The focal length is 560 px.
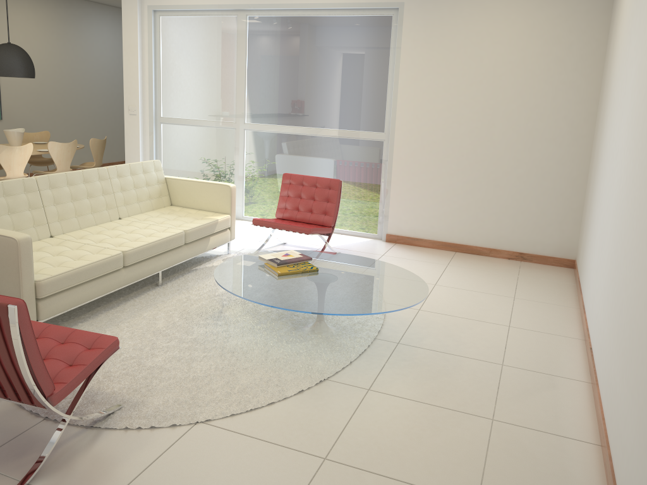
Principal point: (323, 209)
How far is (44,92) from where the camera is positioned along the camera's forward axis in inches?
386

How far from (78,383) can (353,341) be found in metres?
1.86

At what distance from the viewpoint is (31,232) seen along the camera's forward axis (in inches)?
170

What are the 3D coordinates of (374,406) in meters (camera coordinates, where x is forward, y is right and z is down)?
(3.09, 0.28, 1.09)

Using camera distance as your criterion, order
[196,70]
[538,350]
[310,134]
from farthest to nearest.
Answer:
[196,70], [310,134], [538,350]

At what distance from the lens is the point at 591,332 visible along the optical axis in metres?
3.87

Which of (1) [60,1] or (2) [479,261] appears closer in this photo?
(2) [479,261]

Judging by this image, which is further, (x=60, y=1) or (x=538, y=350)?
(x=60, y=1)

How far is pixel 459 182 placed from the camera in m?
6.22

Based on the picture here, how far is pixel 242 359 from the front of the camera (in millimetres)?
3540

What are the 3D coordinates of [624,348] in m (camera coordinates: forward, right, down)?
(2.61, 1.40, 0.65)

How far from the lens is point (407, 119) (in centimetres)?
630

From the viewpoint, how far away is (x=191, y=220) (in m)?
5.36

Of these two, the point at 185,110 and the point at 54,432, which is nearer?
the point at 54,432

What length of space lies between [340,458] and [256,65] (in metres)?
5.31

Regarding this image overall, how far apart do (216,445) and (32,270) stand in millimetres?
1703

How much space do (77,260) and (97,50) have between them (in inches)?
318

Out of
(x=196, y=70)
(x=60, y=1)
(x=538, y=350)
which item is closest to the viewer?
(x=538, y=350)

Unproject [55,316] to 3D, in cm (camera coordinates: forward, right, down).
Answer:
(373, -179, 72)

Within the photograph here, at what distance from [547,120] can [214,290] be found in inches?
148

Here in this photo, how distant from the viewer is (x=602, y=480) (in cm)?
256

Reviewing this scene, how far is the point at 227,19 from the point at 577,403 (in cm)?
578

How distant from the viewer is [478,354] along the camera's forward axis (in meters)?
3.79
